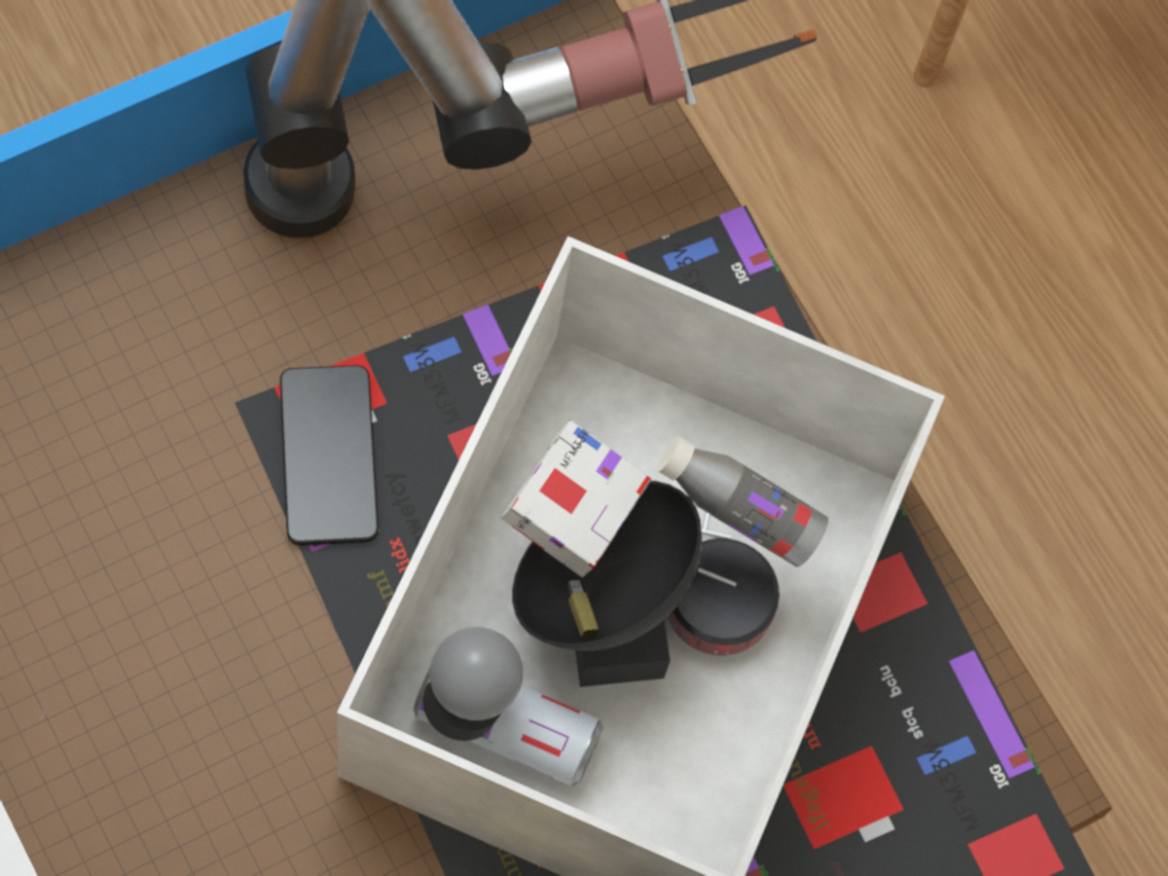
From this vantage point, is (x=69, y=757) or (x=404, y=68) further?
(x=404, y=68)

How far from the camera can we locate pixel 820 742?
220.4cm

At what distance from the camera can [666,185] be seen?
2.368 m

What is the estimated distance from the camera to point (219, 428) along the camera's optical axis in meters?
2.261

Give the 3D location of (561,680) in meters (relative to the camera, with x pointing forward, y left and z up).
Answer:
(2.203, 0.017, -0.183)

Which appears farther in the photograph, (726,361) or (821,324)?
(821,324)

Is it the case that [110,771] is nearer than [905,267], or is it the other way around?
[110,771]

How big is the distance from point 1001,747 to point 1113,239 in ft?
3.667

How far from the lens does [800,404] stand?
2231 mm

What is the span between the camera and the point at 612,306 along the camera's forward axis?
7.265 ft

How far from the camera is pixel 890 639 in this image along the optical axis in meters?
2.238

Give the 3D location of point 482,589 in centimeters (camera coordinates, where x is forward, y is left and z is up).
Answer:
(222.5, 7.7, -11.5)

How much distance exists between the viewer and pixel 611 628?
2136 millimetres

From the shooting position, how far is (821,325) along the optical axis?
313.7cm

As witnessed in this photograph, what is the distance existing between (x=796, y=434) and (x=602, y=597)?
0.228 metres

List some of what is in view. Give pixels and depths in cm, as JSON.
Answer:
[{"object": "bottle", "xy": [746, 501], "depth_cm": 211.4}, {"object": "ball", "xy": [476, 673], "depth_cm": 205.3}]

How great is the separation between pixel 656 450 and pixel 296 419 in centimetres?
28.1

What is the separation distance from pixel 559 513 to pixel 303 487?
23.3cm
